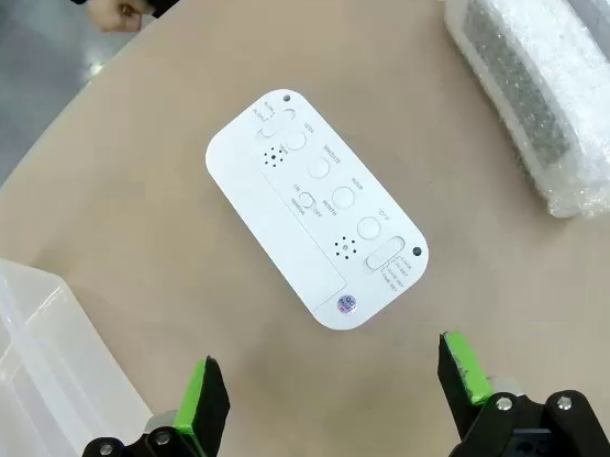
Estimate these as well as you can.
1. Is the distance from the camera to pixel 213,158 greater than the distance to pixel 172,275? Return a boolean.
false
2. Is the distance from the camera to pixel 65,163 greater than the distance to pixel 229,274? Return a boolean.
true
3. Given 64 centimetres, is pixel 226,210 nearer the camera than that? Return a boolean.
true
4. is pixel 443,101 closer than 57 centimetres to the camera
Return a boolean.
true
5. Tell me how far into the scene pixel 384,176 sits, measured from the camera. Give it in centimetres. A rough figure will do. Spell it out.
twenty-five centimetres
